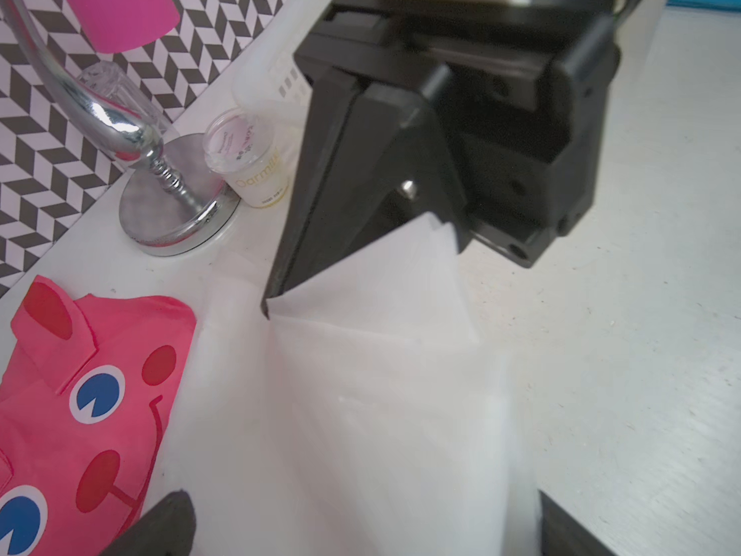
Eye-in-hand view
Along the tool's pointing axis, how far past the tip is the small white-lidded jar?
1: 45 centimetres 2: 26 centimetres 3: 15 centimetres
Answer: 2
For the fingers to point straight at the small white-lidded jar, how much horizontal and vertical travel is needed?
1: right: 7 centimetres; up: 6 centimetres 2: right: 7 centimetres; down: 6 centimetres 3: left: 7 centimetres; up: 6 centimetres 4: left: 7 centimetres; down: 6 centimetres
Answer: 3
